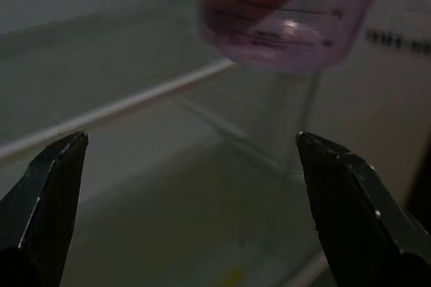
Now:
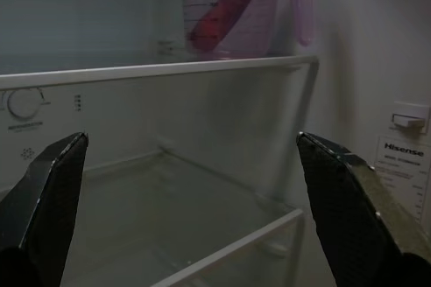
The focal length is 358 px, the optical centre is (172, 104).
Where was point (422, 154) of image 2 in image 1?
out of view
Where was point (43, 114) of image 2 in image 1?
out of view
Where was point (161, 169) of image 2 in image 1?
[178, 12]
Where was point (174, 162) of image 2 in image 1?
[191, 1]
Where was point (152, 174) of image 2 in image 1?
[169, 18]
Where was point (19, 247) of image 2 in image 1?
on the gripper
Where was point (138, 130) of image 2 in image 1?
out of view
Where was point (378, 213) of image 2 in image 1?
on the gripper
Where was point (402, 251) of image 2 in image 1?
on the gripper
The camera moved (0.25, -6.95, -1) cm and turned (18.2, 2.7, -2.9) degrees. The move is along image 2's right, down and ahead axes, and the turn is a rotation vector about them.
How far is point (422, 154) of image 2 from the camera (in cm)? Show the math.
In image 1: out of view, so can't triangulate
Depth: about 30.0 cm
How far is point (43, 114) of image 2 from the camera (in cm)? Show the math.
In image 1: out of view, so can't triangulate
Depth: about 47.8 cm
